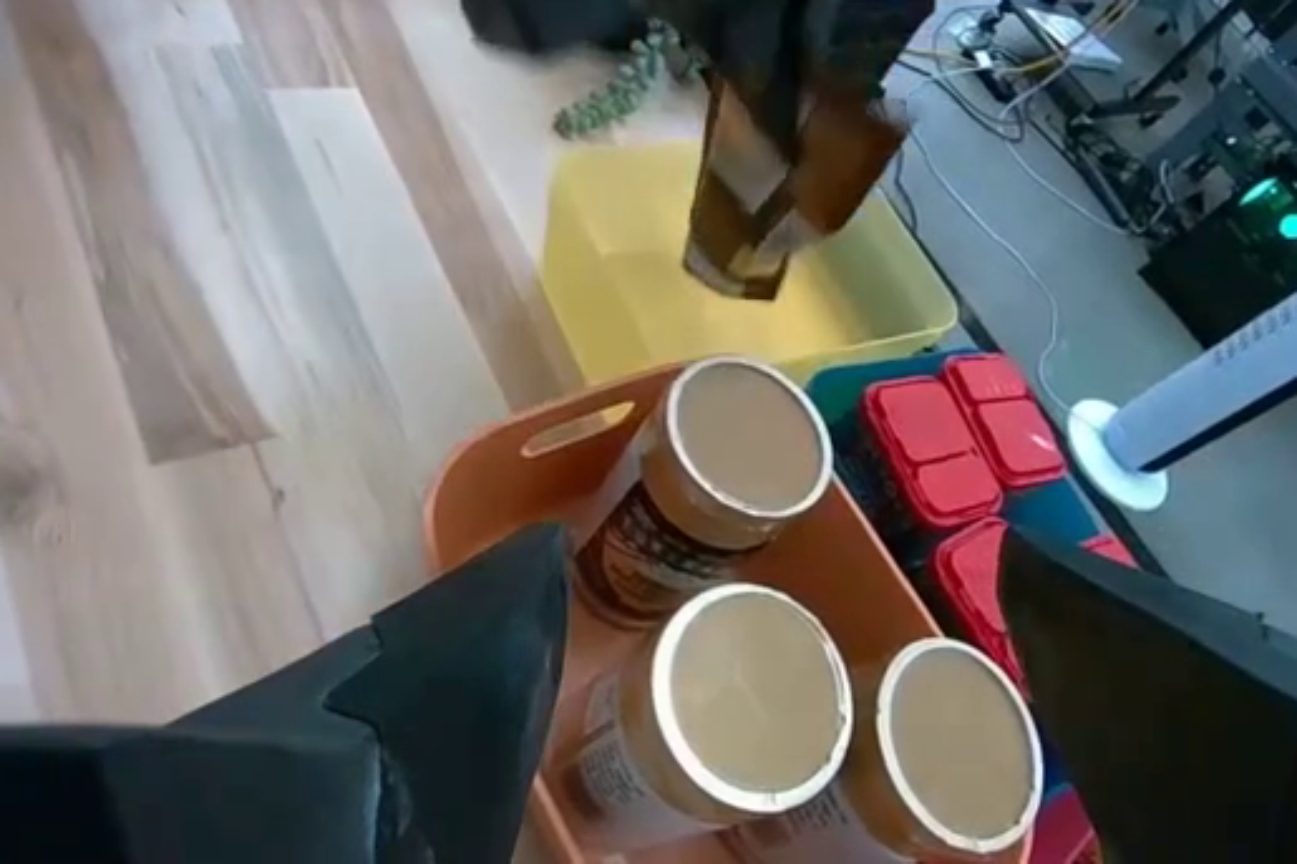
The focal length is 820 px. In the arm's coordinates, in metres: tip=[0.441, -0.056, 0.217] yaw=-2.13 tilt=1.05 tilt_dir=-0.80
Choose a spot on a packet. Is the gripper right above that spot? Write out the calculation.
Packet: pixel (779, 172)
Where the gripper would land: (494, 831)
Gap right in the picture ~ 0.052 m
Gap up in the picture ~ 0.217 m
Picture right, in the arm's axes = (cos(yaw), sin(yaw)) = (cos(-2.13), sin(-2.13)) = (-0.531, -0.848)
Picture up, in the arm's axes = (-sin(yaw), cos(yaw)) = (0.848, -0.531)
Move = gap right * picture right + gap up * picture up = 0.052 * (-0.531, -0.848) + 0.217 * (0.848, -0.531) = (0.156, -0.159) m
New position = tip + move = (0.441, -0.056) + (0.156, -0.159) = (0.597, -0.215) m
Distance to move = sqrt(0.156**2 + (-0.159)**2) = 0.223 m
Lined up (within 0.02 m)? 0.223 >= 0.02, so no
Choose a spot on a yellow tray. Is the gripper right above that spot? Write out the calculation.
Yellow tray: pixel (731, 323)
Where the gripper would land: (494, 831)
Gap right in the picture ~ 0.085 m
Gap up in the picture ~ 0.254 m
Picture right, in the arm's axes = (cos(yaw), sin(yaw)) = (cos(-2.13), sin(-2.13)) = (-0.531, -0.848)
Picture up, in the arm's axes = (-sin(yaw), cos(yaw)) = (0.848, -0.531)
Move = gap right * picture right + gap up * picture up = 0.085 * (-0.531, -0.848) + 0.254 * (0.848, -0.531) = (0.170, -0.207) m
New position = tip + move = (0.441, -0.056) + (0.170, -0.207) = (0.611, -0.263) m
Distance to move = sqrt(0.170**2 + (-0.207)**2) = 0.268 m
Lined up (within 0.02 m)? 0.268 >= 0.02, so no
